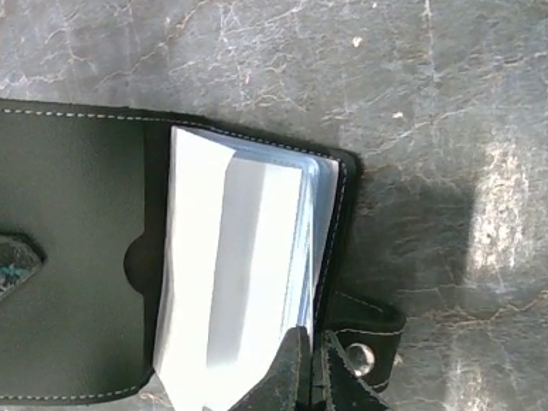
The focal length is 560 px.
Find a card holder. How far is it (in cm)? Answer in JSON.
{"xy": [64, 176], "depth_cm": 18.1}
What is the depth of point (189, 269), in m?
0.188
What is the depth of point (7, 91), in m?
0.286
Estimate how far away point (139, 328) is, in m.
0.206
